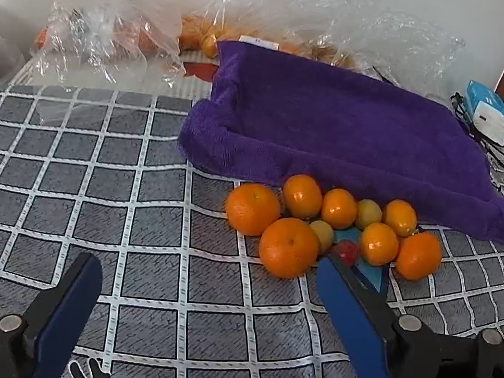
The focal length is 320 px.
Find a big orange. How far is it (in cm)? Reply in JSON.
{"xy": [288, 248], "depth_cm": 19.9}
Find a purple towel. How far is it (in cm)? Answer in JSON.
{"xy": [280, 114], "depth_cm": 34.6}
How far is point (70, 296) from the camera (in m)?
0.080
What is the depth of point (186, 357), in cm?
16.4
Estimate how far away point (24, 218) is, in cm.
21.5
